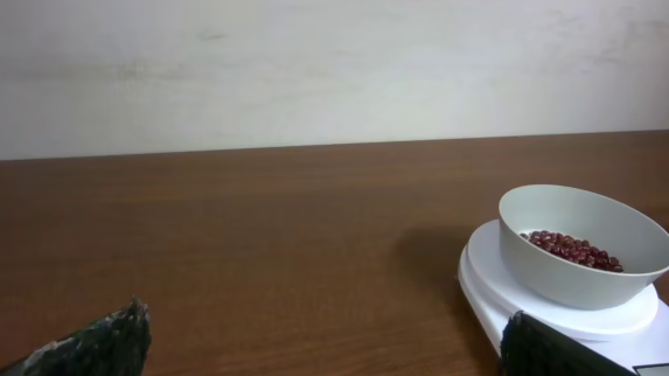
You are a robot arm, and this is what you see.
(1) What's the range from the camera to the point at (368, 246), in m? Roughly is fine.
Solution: 0.40 meters
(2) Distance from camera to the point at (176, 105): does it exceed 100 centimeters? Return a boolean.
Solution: false
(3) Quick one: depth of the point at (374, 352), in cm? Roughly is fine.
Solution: 29 centimeters
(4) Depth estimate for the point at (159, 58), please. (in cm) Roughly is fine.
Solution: 54 centimeters
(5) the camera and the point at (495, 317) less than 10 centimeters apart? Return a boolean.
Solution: false
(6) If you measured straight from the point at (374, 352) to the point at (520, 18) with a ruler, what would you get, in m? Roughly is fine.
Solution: 0.56 meters
